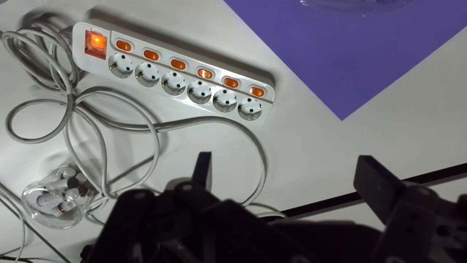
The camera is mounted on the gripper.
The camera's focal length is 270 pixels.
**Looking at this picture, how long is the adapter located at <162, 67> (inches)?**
12.3 in.

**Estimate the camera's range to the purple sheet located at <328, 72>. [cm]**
43.2 cm.

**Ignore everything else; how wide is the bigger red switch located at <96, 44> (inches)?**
1.2 in.

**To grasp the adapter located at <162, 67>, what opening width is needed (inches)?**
3.1 in.

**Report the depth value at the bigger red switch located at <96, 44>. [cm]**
39.3 cm.

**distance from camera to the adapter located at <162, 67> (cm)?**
40.4 cm.

